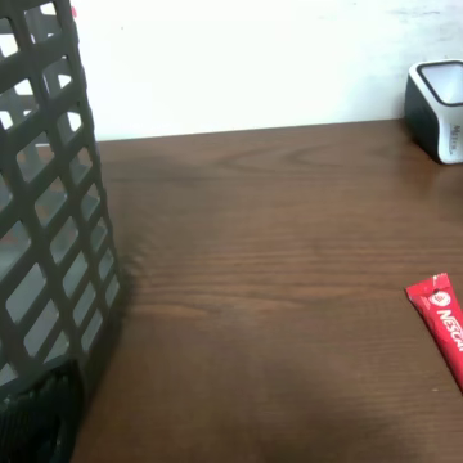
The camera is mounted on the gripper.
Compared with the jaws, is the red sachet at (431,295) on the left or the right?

right

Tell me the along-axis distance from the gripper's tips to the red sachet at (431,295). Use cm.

19.0 centimetres or so.

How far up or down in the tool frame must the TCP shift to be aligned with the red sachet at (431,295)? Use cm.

It's 10.8 centimetres down.

